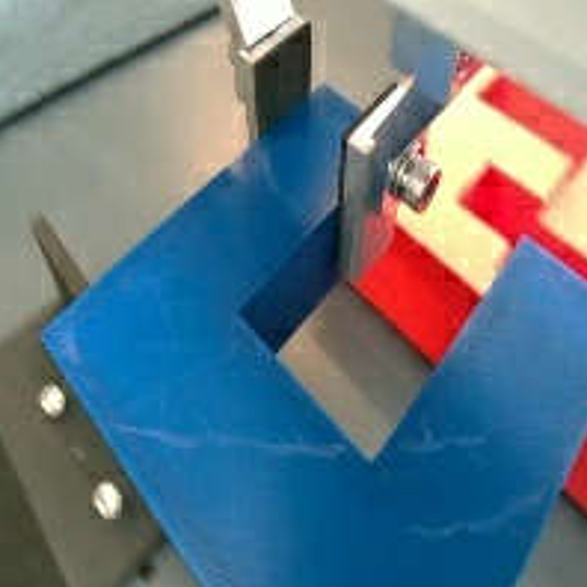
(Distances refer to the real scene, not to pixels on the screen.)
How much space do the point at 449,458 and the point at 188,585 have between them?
13.4 cm

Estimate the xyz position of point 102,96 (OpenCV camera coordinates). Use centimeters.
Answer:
(-14.7, -11.4, 35.5)

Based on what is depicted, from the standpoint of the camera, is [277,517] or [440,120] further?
[440,120]

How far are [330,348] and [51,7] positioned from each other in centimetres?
29.2

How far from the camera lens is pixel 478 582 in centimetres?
8.7

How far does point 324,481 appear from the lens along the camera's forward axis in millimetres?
96

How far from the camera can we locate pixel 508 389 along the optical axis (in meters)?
0.105

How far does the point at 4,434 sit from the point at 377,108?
200mm

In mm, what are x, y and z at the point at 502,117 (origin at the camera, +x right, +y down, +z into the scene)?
(118, -75, 260)

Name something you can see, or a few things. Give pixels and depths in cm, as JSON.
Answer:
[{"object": "fixture", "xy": [7, 496], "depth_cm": 19.1}, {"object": "red board", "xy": [561, 194], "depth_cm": 24.2}]

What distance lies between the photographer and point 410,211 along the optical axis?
0.220 metres

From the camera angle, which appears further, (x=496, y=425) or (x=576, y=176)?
(x=576, y=176)

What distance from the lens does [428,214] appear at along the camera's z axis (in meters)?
0.220

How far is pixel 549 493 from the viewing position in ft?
0.309

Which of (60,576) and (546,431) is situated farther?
(60,576)

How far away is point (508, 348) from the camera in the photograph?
0.360ft

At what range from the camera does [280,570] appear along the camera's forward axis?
0.088 meters

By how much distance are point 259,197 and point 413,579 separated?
0.084 meters
